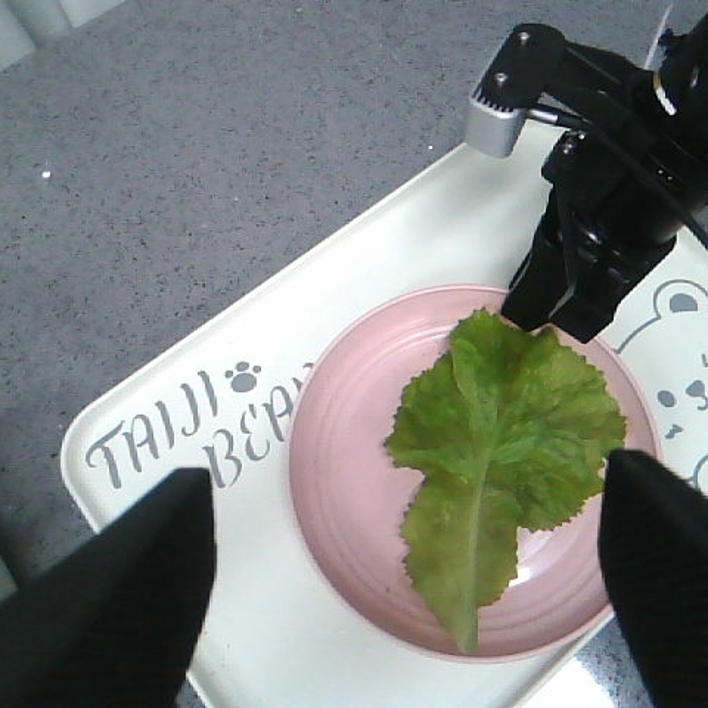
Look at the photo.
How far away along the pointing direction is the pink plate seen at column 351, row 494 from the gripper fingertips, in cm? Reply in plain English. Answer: Along the tool axis, the pink plate seen at column 351, row 494 sits beyond the tool tip by 24.4 cm.
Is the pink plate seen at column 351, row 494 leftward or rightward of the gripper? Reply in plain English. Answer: For alignment with the pink plate seen at column 351, row 494, the direction of travel is left.
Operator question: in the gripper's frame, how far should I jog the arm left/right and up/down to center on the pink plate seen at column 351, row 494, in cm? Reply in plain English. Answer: The in-plane displacement from the gripper axis to the pink plate seen at column 351, row 494 amounts to 2.5 cm to the left and 16.7 cm down.
